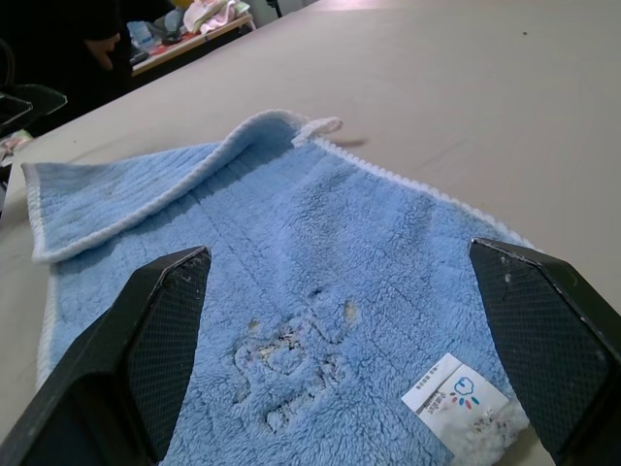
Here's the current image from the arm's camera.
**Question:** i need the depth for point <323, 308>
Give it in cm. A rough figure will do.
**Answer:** 18

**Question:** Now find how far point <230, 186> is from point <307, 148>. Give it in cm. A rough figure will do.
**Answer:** 7

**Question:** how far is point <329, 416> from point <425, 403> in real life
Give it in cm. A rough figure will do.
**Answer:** 3

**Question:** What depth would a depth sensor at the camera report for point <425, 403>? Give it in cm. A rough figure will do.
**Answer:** 13

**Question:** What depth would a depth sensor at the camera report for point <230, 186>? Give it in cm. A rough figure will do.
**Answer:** 29

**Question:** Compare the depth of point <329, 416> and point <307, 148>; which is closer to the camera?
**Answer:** point <329, 416>

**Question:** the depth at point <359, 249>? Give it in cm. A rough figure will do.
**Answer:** 20

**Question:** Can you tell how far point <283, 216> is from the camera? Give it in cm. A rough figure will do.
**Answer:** 24

